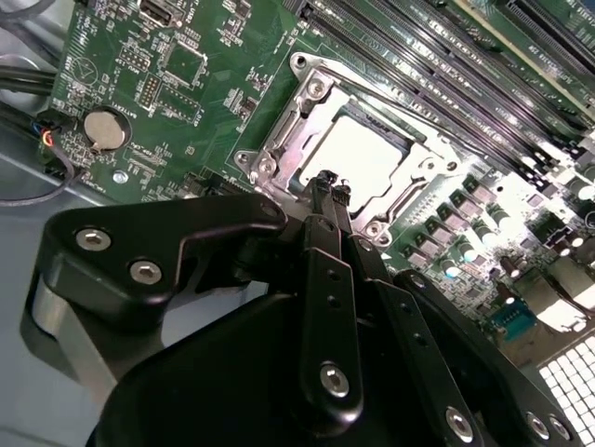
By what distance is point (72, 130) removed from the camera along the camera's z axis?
190 millimetres

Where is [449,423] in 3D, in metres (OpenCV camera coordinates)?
(0.027, 0.035, 0.064)

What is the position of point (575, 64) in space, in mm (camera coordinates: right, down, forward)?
(121, -68, 158)

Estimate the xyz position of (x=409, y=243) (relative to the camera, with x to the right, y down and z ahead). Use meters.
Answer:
(0.068, 0.013, 0.219)

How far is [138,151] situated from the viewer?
195mm

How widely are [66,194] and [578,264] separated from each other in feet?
0.951

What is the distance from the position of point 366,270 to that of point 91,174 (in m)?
0.169

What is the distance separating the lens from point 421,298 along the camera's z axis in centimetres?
11.1

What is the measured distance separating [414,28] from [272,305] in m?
0.139

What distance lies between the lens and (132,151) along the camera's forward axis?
0.639ft

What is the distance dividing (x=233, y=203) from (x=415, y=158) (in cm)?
11.4

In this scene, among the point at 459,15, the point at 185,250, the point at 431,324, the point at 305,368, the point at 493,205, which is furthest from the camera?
the point at 493,205

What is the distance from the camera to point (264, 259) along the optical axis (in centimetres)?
10.8

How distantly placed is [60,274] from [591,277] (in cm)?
24.7

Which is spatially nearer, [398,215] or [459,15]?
[459,15]

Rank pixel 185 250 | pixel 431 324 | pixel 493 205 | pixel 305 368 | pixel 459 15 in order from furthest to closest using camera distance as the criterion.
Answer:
pixel 493 205
pixel 459 15
pixel 431 324
pixel 185 250
pixel 305 368

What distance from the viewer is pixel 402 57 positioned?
0.164m

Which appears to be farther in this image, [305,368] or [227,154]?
[227,154]

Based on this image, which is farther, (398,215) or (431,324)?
(398,215)

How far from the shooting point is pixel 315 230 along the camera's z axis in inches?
4.48

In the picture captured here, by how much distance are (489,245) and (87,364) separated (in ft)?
0.698

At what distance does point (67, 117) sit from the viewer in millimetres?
184

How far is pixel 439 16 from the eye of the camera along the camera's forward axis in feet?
0.510
